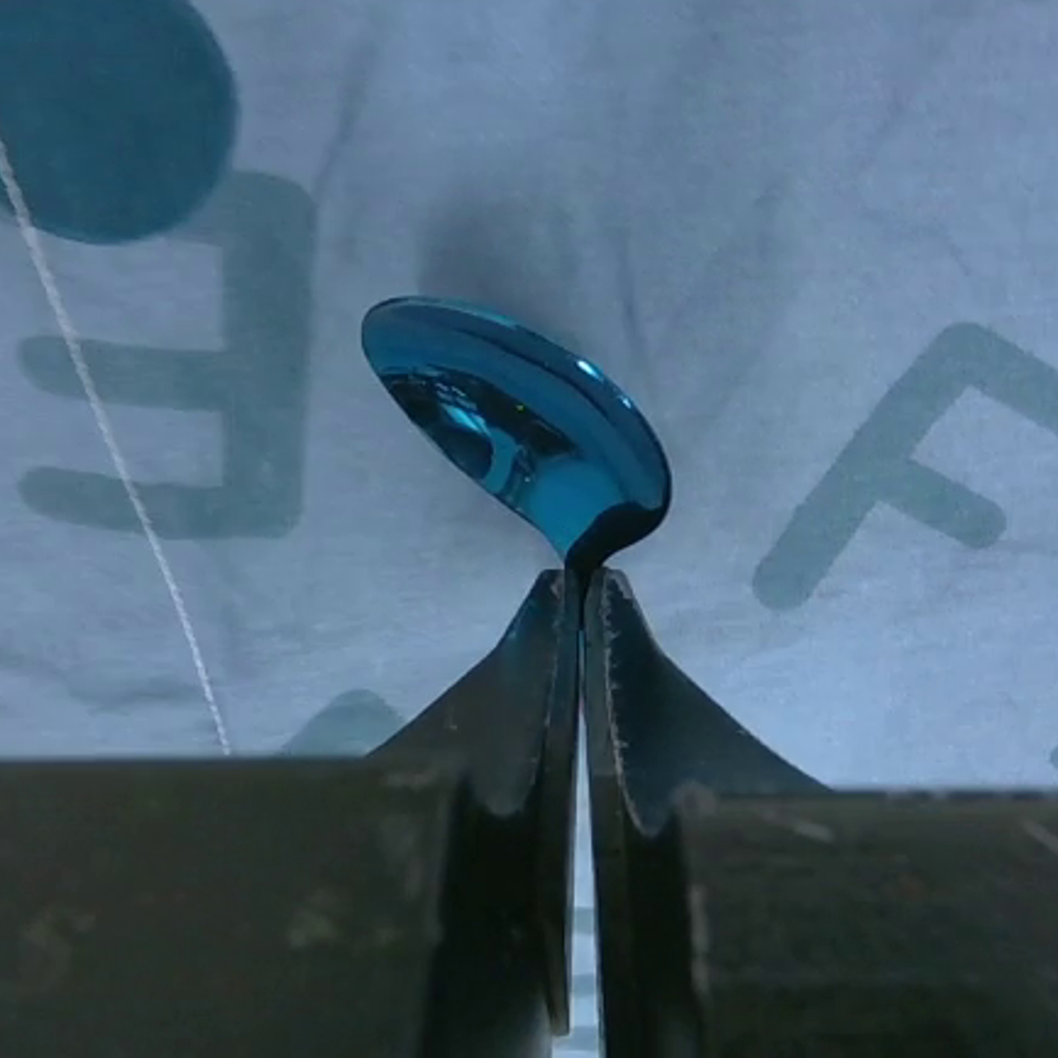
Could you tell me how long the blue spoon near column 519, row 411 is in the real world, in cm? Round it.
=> Somewhere around 5 cm.
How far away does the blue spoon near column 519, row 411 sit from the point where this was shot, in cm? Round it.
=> 13 cm.
